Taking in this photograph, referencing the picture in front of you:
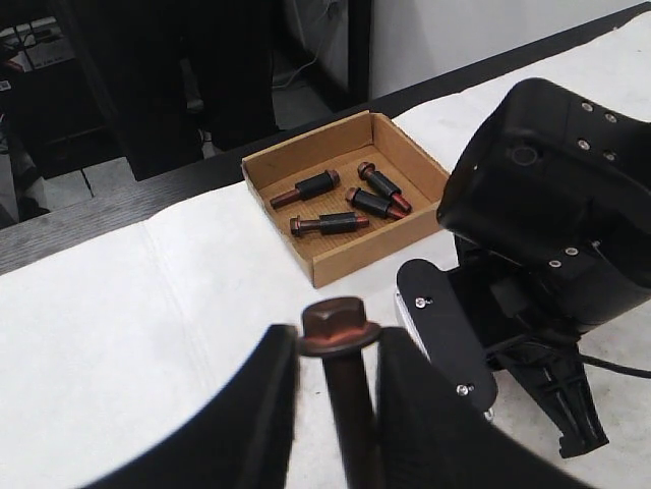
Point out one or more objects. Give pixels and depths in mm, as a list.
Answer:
- box (346,265): 425 mm
- bolt (338,328): 114 mm

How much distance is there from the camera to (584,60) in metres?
0.650

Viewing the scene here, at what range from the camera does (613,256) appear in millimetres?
197

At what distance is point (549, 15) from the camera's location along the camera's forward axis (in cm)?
89.6

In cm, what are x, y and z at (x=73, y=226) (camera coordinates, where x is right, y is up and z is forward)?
(-24.8, -0.4, 49.8)

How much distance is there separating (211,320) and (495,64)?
1.622 ft

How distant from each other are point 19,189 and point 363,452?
5.692ft

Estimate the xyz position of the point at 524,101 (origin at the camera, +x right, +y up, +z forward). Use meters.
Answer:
(0.079, 0.048, 0.201)

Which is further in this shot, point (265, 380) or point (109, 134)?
point (109, 134)

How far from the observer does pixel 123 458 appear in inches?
13.46

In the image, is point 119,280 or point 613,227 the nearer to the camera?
point 613,227

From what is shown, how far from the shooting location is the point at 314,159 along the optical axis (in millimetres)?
538

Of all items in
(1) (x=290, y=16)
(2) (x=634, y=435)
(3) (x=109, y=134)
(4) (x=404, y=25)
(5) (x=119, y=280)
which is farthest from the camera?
(1) (x=290, y=16)

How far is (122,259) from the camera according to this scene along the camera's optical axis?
0.464m

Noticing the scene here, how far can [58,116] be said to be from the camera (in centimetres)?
152.0

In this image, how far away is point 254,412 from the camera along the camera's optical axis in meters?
0.079

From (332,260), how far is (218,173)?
199 millimetres

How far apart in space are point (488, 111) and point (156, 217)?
0.390m
